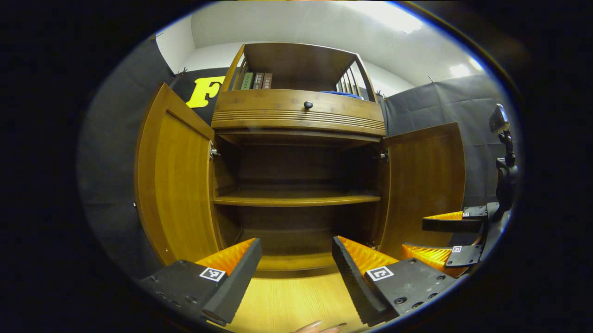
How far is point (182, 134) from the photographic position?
0.201 metres

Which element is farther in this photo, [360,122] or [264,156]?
[264,156]

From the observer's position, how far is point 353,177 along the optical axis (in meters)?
0.678

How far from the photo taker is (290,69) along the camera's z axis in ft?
2.311

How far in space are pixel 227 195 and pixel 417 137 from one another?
637 millimetres

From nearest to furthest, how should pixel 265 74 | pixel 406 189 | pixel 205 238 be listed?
1. pixel 205 238
2. pixel 406 189
3. pixel 265 74

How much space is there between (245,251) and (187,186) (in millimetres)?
210

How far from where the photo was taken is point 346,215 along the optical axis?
27.80 inches

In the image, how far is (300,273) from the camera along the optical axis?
0.416 m

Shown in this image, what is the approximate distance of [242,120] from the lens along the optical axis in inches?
15.59

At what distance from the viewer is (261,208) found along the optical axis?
0.769 metres

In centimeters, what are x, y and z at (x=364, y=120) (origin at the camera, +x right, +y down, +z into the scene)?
(23.4, -18.6, 43.7)

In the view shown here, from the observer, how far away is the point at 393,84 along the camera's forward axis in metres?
1.357

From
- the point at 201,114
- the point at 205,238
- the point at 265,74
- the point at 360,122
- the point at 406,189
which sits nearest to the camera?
the point at 205,238

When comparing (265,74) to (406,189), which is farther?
(265,74)

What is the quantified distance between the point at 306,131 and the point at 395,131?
1.129m

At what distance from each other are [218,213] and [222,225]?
6.0 centimetres

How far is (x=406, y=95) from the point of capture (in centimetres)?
88.2

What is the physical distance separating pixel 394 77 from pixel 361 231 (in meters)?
2.347

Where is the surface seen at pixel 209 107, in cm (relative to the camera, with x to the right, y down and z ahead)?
(-56.1, -45.5, 77.1)

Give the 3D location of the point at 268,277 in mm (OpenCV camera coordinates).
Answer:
(-104, 472, 411)

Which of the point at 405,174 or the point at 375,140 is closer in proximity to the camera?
the point at 405,174

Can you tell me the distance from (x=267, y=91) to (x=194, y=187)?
383 mm
